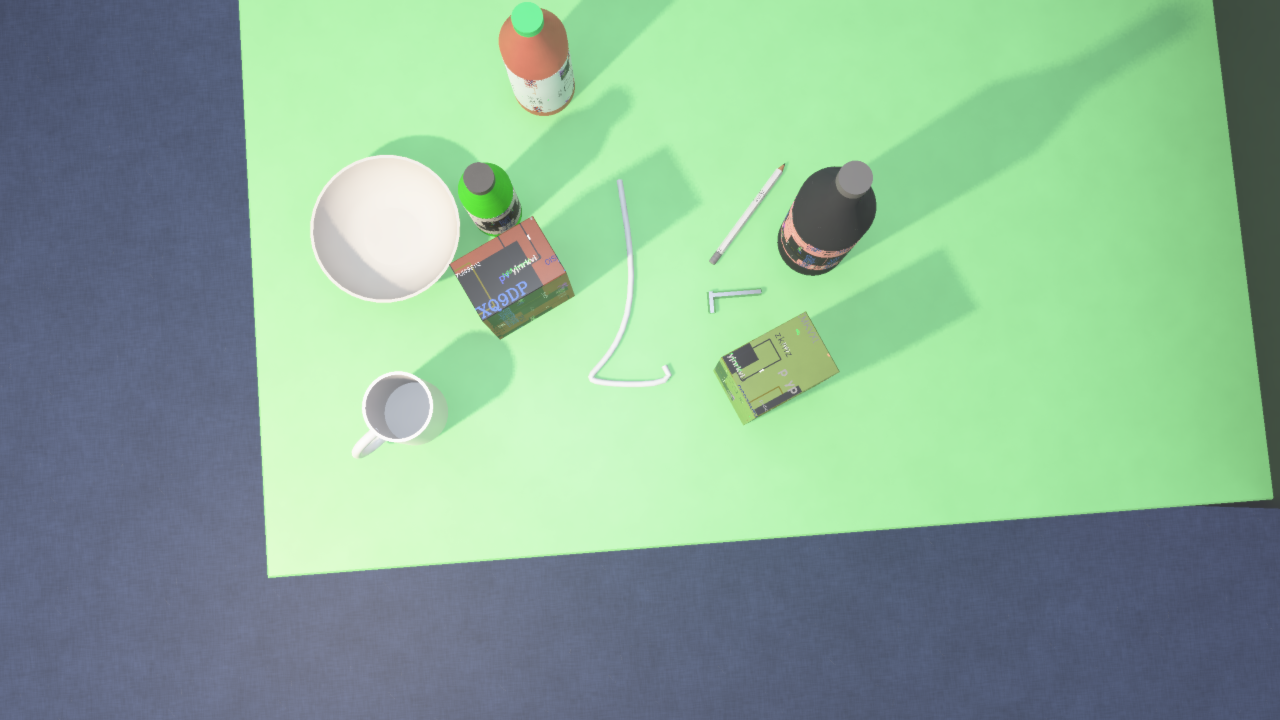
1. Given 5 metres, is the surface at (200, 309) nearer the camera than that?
yep
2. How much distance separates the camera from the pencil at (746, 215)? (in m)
1.45 metres
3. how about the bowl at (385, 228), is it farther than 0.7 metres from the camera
yep
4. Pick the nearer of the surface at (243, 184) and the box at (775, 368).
the box at (775, 368)
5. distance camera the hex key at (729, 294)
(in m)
1.44 metres
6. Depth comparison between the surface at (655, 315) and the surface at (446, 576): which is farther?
the surface at (446, 576)
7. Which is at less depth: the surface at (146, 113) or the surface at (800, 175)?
the surface at (800, 175)
